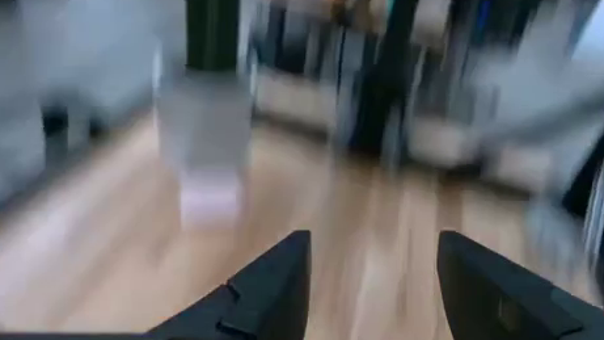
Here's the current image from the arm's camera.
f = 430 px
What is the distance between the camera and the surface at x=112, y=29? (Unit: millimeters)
3194 millimeters
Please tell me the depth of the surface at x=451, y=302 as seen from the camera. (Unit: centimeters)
9.2 centimeters
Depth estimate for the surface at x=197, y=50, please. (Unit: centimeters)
55.4 centimeters
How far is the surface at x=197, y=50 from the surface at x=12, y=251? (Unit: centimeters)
30.2 centimeters
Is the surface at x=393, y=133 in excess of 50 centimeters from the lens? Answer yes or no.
yes
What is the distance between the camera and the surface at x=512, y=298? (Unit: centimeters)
6.6 centimeters
